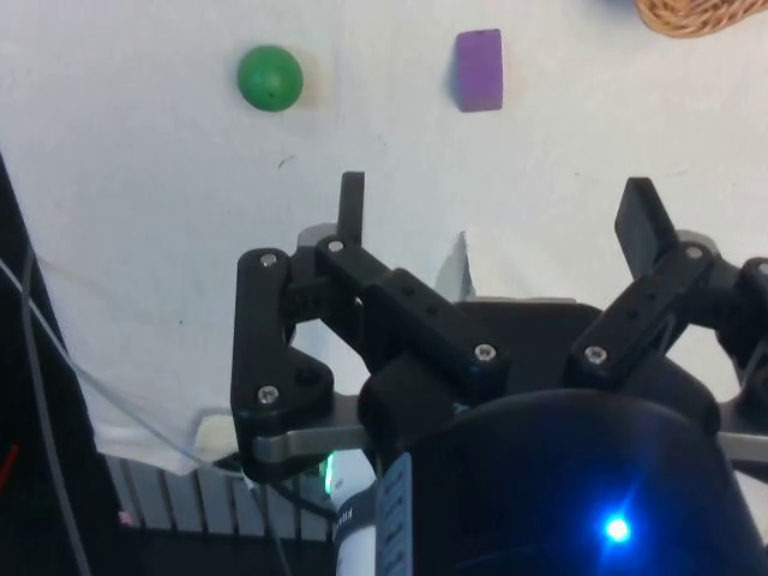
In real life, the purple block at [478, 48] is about 2.0 in long.
